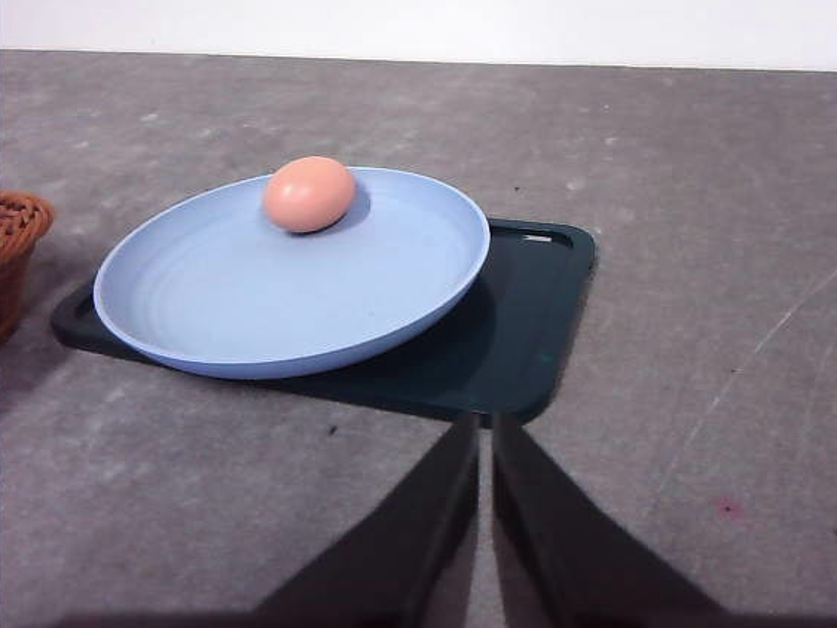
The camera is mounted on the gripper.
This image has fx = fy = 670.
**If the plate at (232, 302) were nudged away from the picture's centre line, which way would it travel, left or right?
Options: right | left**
left

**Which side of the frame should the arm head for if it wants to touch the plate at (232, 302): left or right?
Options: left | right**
left

